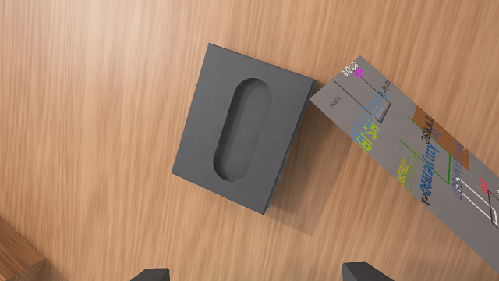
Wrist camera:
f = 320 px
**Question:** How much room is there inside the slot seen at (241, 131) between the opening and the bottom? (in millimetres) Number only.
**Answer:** 3

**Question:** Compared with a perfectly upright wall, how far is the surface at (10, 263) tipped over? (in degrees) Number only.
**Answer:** 0

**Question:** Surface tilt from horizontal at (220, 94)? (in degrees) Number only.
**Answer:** 0

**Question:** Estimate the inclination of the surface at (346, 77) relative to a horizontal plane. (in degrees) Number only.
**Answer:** 68

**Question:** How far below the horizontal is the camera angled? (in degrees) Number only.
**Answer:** 71

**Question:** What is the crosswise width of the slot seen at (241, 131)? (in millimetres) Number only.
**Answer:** 16

